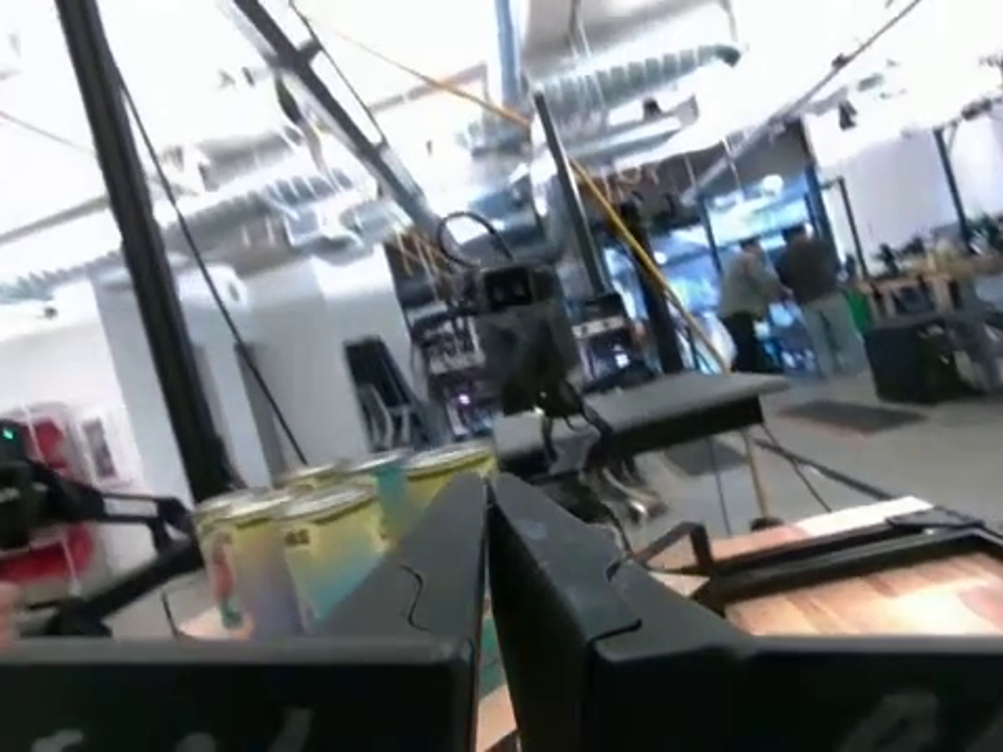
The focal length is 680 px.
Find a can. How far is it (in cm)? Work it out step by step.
Position in the image: (331, 521)
Endpoints: (290, 565), (383, 542)
Apparent span = √((383 − 290)² + (565 − 542)²) = 96 px
Actual span ≈ 5.7 cm
Depth = focal length × actual span / apparent span = 680 × 5.7 / 96 = 40.4 cm
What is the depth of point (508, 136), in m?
5.29
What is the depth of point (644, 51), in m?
4.70
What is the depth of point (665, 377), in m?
1.43
